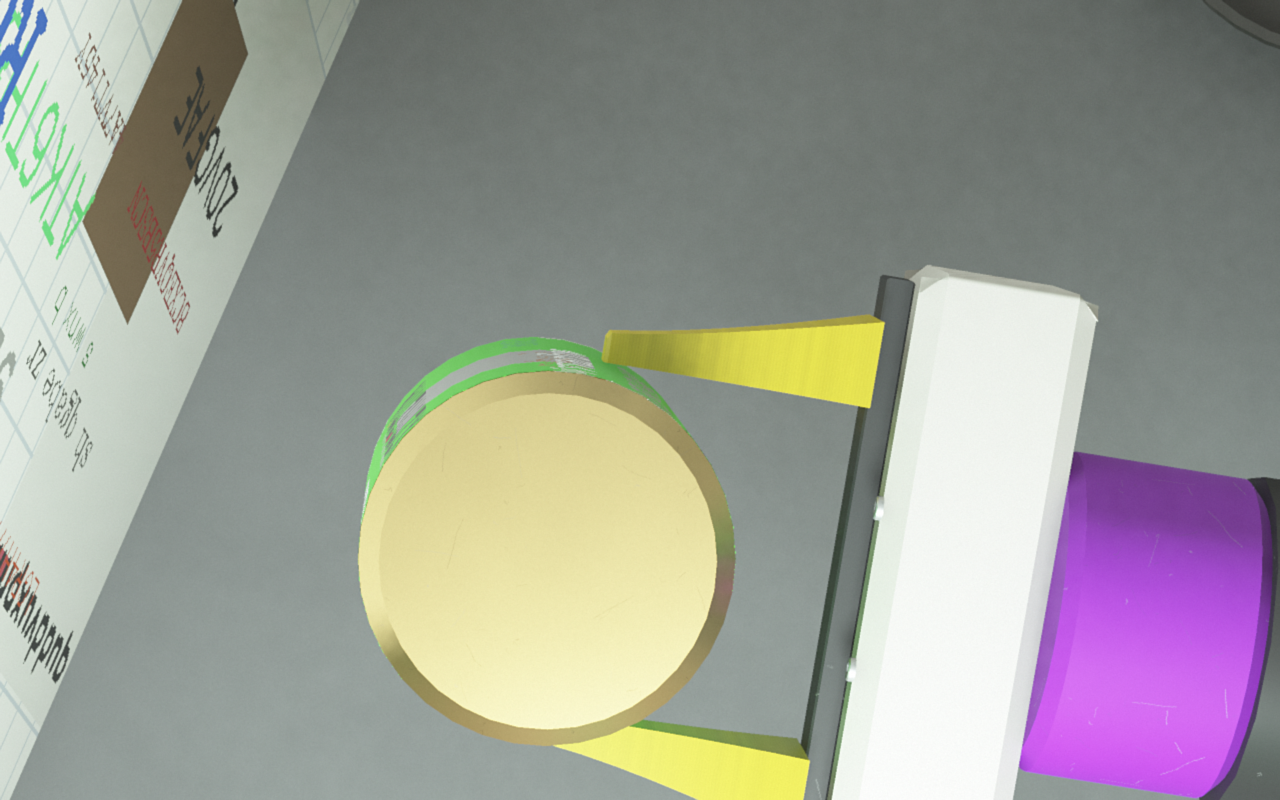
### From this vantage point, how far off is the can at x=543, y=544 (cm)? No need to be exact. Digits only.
78

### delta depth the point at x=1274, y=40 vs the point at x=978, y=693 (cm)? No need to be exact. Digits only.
23

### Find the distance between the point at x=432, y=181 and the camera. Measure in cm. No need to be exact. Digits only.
108

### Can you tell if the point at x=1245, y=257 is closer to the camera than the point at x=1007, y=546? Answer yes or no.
No.

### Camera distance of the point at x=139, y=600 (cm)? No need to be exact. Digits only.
104

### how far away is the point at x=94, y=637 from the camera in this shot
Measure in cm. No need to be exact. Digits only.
104

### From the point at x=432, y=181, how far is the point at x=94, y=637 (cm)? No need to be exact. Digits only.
15

